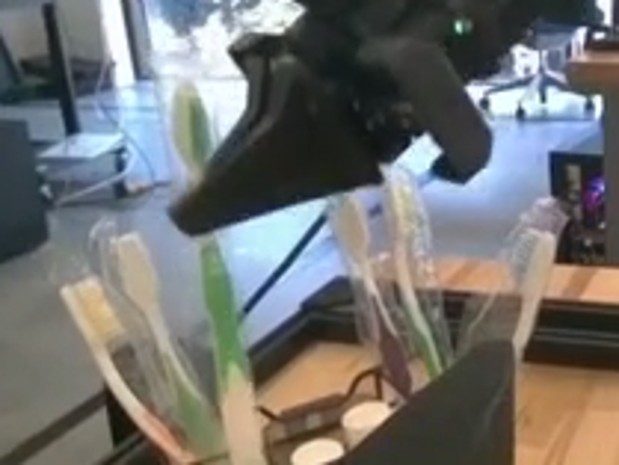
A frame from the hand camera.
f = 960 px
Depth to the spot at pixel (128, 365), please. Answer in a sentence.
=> The distance between the lens and the spot at pixel (128, 365) is 45.5 cm.
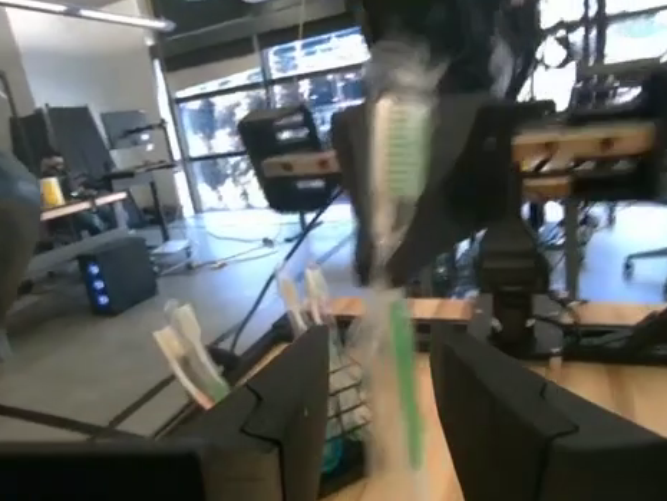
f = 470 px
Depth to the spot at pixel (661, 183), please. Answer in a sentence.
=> The distance between the lens and the spot at pixel (661, 183) is 17.9 cm.
